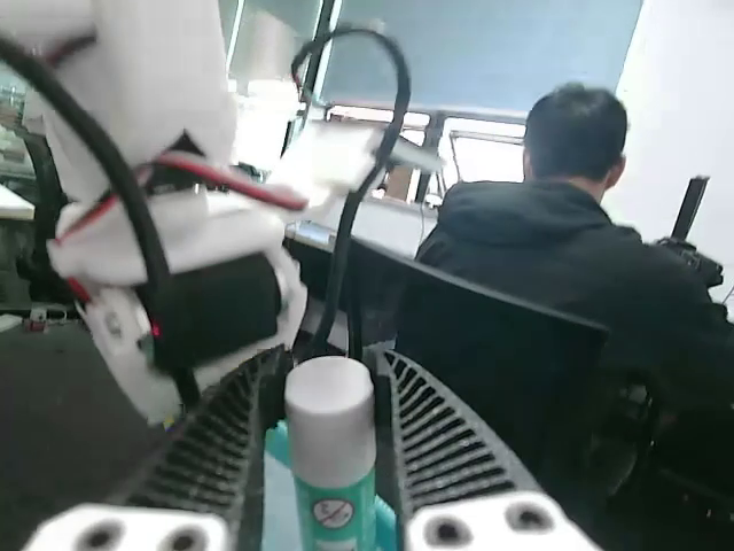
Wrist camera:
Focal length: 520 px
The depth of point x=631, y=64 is 5 feet.
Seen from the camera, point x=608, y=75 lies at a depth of 5 feet.
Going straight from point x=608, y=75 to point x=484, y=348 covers 5 feet.
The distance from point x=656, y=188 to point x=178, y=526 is 6 feet.
